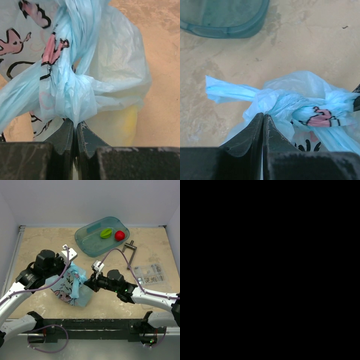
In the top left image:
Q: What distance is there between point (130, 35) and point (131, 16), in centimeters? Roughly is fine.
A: Roughly 29 cm.
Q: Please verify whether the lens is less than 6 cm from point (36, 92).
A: Nope.
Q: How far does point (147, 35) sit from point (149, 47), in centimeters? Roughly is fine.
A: Roughly 3 cm.
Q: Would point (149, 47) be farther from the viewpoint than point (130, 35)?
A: Yep.
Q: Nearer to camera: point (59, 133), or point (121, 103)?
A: Point (59, 133).
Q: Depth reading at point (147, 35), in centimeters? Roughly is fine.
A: Roughly 36 cm.
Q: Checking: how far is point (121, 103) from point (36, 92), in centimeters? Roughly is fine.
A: Roughly 7 cm.
